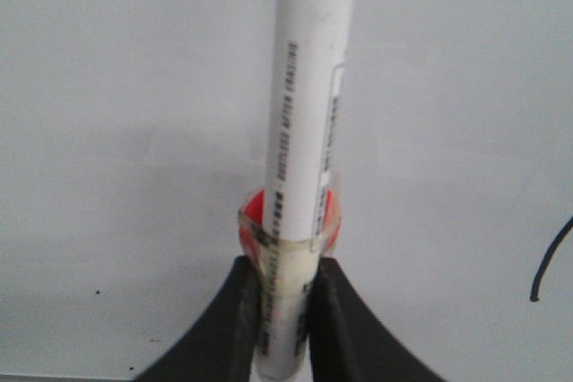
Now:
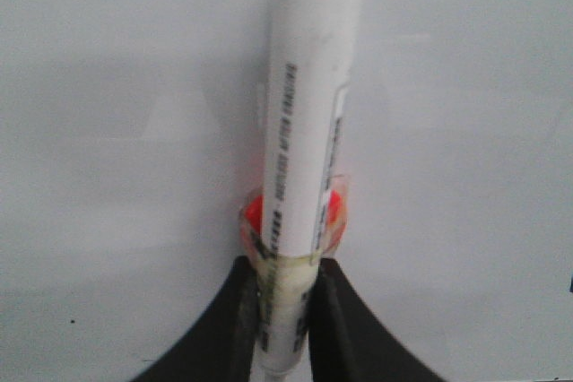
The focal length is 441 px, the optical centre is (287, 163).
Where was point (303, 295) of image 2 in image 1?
moved
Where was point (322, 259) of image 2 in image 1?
on the gripper
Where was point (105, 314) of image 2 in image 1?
[133, 286]
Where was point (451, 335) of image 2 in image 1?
[430, 335]
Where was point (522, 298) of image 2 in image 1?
[491, 300]
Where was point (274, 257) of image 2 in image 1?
moved
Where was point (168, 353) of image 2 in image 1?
on the gripper
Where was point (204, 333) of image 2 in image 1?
on the gripper
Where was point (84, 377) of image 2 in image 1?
[96, 353]
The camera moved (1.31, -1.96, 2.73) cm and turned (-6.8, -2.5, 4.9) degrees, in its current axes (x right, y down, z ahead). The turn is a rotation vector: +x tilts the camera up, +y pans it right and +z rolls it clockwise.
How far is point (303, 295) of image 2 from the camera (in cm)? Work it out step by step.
Match in image 1: it moved, so can't triangulate
Estimated depth ≈ 10.1 cm
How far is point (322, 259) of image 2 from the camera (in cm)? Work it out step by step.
Match in image 1: it moves with the camera, so can't triangulate
Estimated depth ≈ 11.0 cm
